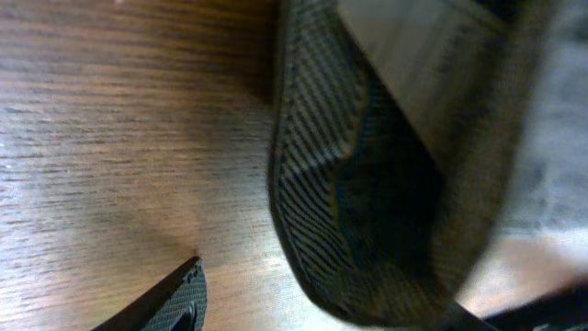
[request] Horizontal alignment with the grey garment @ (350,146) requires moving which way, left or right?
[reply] Right.
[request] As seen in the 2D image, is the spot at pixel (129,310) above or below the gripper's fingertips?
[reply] Below.
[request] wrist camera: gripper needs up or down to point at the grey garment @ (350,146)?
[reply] Up.
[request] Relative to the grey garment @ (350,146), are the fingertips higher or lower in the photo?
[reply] Lower.
